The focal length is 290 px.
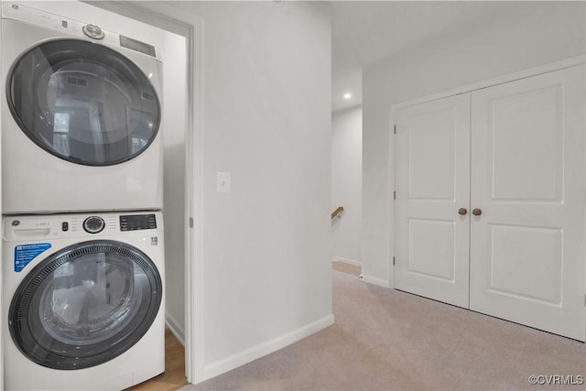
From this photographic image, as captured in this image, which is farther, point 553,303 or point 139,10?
point 553,303

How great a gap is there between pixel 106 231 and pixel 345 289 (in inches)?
94.9

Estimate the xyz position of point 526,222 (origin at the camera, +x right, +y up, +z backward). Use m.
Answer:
(1.81, -0.21, -2.27)

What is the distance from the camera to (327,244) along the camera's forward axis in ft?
7.31

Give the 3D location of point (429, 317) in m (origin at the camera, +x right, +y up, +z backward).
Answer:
(1.13, -1.00, -2.41)

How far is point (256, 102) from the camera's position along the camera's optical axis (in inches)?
71.2

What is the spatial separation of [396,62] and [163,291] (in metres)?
3.04

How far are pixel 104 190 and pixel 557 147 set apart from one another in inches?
115

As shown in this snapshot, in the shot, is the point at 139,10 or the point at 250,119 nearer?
the point at 139,10

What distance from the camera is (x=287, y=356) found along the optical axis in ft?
5.97

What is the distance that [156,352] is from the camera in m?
1.53

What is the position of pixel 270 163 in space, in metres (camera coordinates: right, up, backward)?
(-0.14, 0.21, -1.88)

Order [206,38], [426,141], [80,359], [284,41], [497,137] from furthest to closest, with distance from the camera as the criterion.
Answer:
[426,141], [497,137], [284,41], [206,38], [80,359]

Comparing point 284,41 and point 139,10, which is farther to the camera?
point 284,41

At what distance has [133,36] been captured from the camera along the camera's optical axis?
2096 mm

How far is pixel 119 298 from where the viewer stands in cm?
142

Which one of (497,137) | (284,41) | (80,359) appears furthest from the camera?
(497,137)

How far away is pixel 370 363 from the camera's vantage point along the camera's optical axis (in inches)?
67.9

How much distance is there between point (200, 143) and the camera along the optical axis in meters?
1.56

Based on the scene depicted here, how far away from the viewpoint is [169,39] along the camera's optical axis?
2.25 m

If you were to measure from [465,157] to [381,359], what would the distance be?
1.84 m

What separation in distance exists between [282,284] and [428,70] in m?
2.45

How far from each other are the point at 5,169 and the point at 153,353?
1076 millimetres
